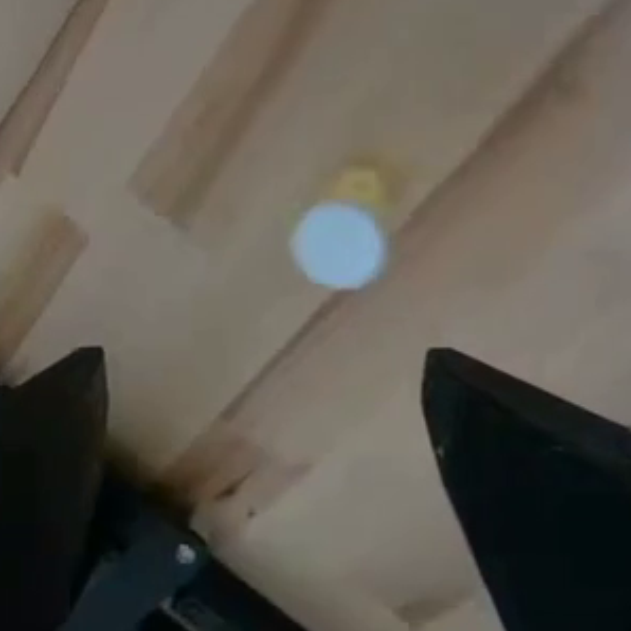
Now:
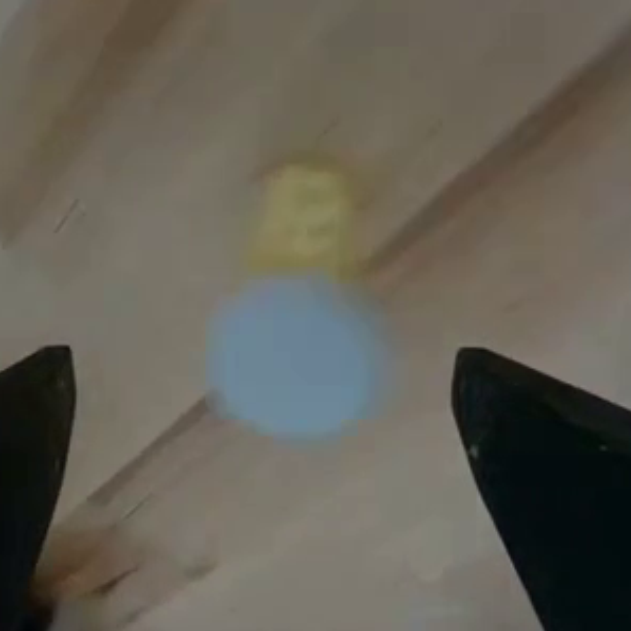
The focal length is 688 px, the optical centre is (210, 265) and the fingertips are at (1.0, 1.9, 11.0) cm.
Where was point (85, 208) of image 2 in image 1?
[226, 202]
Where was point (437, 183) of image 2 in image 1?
[439, 175]
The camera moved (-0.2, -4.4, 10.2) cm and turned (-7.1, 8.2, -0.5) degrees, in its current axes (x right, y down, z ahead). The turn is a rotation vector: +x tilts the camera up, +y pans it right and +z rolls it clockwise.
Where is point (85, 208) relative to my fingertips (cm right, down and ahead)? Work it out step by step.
Match in image 1: (226, 202)
Lens distortion: small
With the camera's turn undone = (226, 202) rotated by (7.1, -8.2, 0.5) degrees = (127, 113)
Parallax in y = 113 - 208 = -95 px
Pixels from centre = 113 - 265 = -152 px
Depth = (focal length * move down - pixels from centre * move ahead) / parallax = (688 * (-4.4) - (-152) * 10.2) / (-95) = (-3027.2 - (-1550.4)) / (-95) = -1476.8 / (-95) = 15.5 cm
Right of the camera = (x - centre x) * depth / focal length = (85 - 210) * 15.5 / 688 = -2.8 cm
Down from the camera = (y - centre y) * depth / focal length = (208 - 265) * 15.5 / 688 = -1.3 cm
From the fingertips = (right, down, depth) - fingertips = (-2.8, -1.3, 15.5) - (1.0, 1.9, 11.0) = (-3.8, -3.2, 4.5) cm
Between the fingers? no
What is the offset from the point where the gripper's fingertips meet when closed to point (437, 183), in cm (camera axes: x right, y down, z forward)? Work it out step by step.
Match in image 1: (439, 175)
Lens distortion: small
With the camera's turn undone = (439, 175) rotated by (7.1, -8.2, 0.5) degrees = (339, 93)
Parallax in x = 339 - 437 = -98 px
Pixels from centre = 339 - 210 = 129 px
Depth = (focal length * move right - pixels from centre * move ahead) / parallax = (688 * (-0.2) - 129 * 10.2) / (-98) = (-137.6 - 1315.8) / (-98) = -1453.4 / (-98) = 14.8 cm
Right of the camera = (x - centre x) * depth / focal length = (437 - 210) * 14.8 / 688 = 4.9 cm
Down from the camera = (y - centre y) * depth / focal length = (183 - 265) * 14.8 / 688 = -1.8 cm
From the fingertips = (right, down, depth) - fingertips = (4.9, -1.8, 14.8) - (1.0, 1.9, 11.0) = (3.9, -3.7, 3.8) cm
Between the fingers? no
